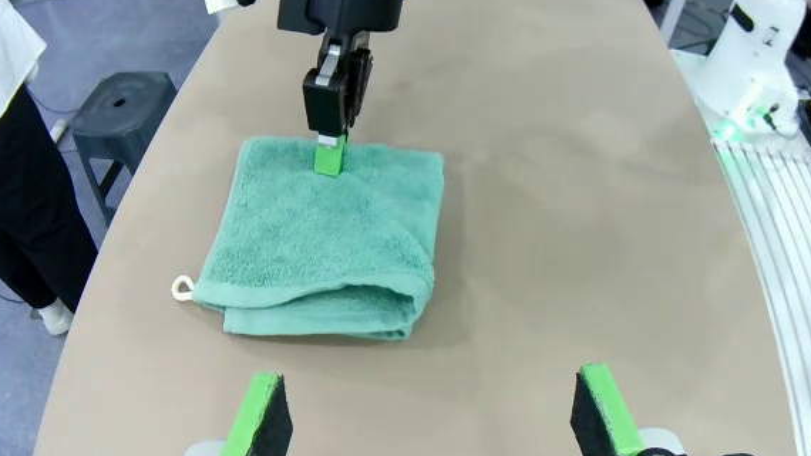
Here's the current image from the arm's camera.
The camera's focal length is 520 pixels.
Question: What does the mint green towel measure across?
a) 38.5 cm
b) 17.6 cm
c) 3.7 cm
d) 8.1 cm
Answer: b)

Question: Please tell me the depth of the stool as seen from the camera.
a) 117.0 cm
b) 188.8 cm
Answer: a)

Question: What is the depth value of the mint green towel?
a) 39.8 cm
b) 78.6 cm
c) 20.2 cm
d) 155.2 cm
Answer: a)

Question: Tell me how far it is between the stool @ (121,110) and the mint green towel @ (335,239).
a) 112.6 cm
b) 24.4 cm
c) 52.4 cm
Answer: a)

